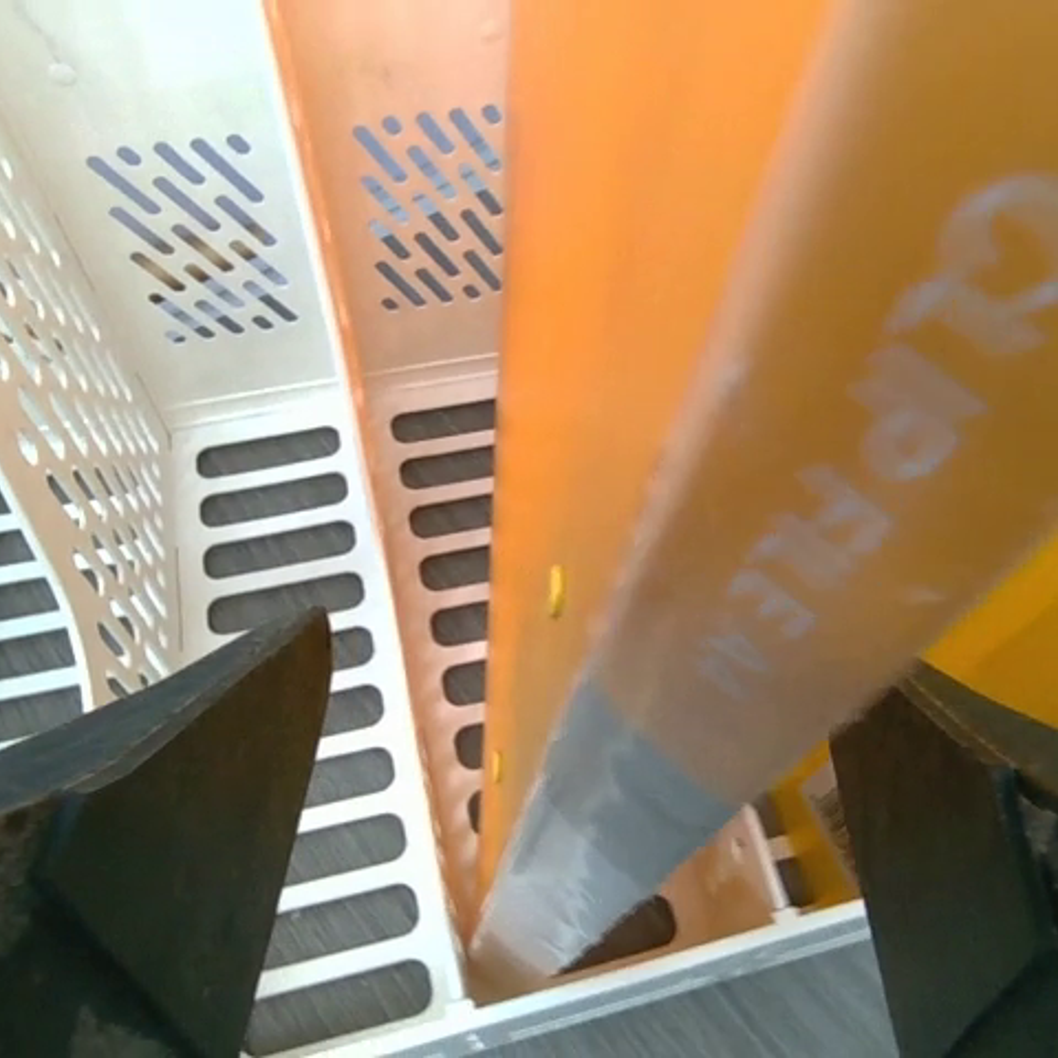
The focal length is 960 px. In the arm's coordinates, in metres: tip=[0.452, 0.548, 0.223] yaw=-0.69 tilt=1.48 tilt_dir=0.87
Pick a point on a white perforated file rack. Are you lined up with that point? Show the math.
White perforated file rack: pixel (34, 452)
Spot straight below the gripper: (536, 918)
Error right in the picture ≈ -0.137 m
Error up in the picture ≈ 0.086 m
Picture right, in the arm's axes = (cos(yaw), sin(yaw)) = (cos(-0.69), sin(-0.69)) = (0.771, -0.637)
Picture up, in the arm's axes = (-sin(yaw), cos(yaw)) = (0.637, 0.771)
Move = error right · picture right + error up · picture up = -0.137 · (0.771, -0.637) + 0.086 · (0.637, 0.771) = (-0.051, 0.154) m
Target = tip + move = (0.452, 0.548) + (-0.051, 0.154) = (0.401, 0.702) m
Distance to move = √((-0.051)² + 0.154²) = 0.162 m
Lined up (within 0.02 m)? 0.162 ≥ 0.02, so no
